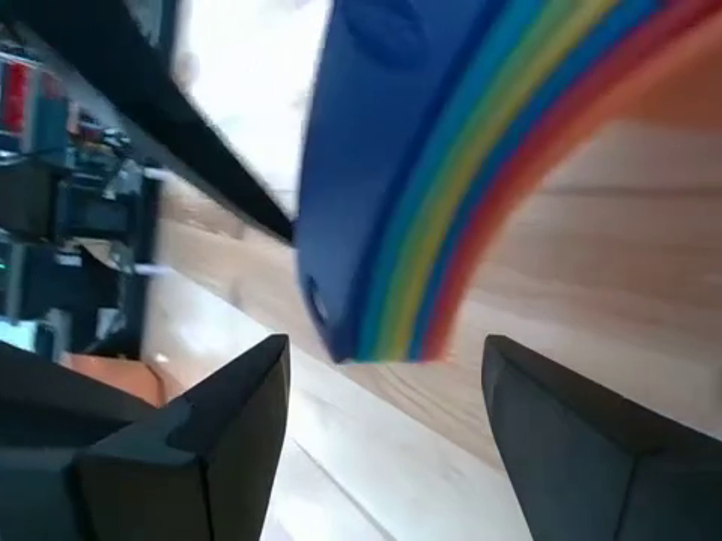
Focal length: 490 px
Prompt: Which of the spot at pixel (x=360, y=236) or the spot at pixel (x=573, y=230) is the shorter distance from the camera? Answer in JSON.
Response: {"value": "spot at pixel (x=360, y=236)"}

Prompt: Along the viewing direction, how far away is the spot at pixel (x=638, y=108)? Give it in centimeters. Answer in JSON.
Response: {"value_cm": 11}

Prompt: Need the closer of the spot at pixel (x=178, y=166) and the spot at pixel (x=509, y=71) to the camera. Answer in JSON.
Response: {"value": "spot at pixel (x=509, y=71)"}

Prompt: What distance is the spot at pixel (x=402, y=450) from the camera at? Give it in centimeters. Answer in JSON.
Response: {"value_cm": 17}

